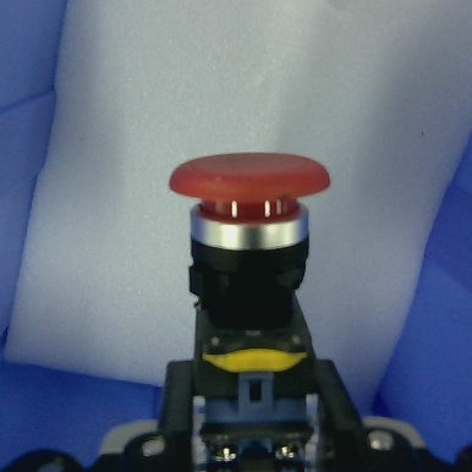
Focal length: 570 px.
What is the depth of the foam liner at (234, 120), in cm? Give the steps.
True size ≈ 17.0 cm
Endpoints: (57, 89), (457, 160)
Size in pixels = √((457 − 57)² + (160 − 89)²) = 406 px
Depth = focal length × true size ÷ size in pixels = 570 × 17.0 ÷ 406 = 23.9 cm
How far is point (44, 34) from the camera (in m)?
0.202
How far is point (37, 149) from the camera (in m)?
0.219
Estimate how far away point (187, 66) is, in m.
0.230
